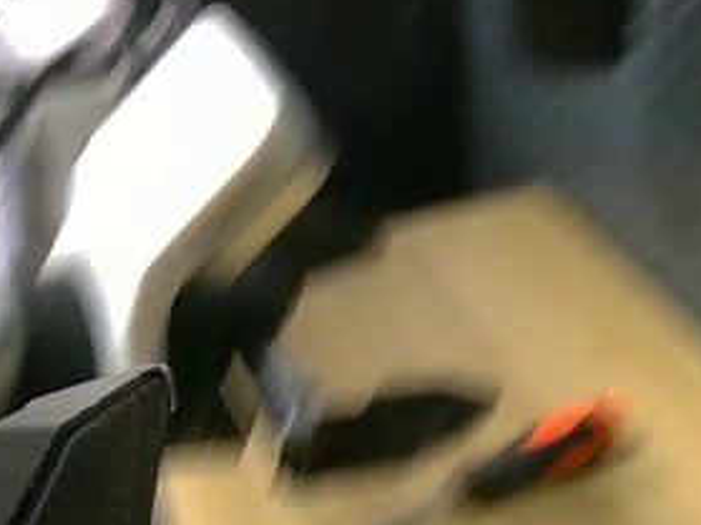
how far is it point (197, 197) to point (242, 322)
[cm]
My estimate is 4.6 centimetres.

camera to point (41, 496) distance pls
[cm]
I'd estimate 7.5 centimetres.

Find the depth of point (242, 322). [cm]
Maybe 24.6 centimetres.

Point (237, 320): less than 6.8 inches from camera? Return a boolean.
False

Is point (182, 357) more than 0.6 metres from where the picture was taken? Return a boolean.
False

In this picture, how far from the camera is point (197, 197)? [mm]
Maybe 210 millimetres.

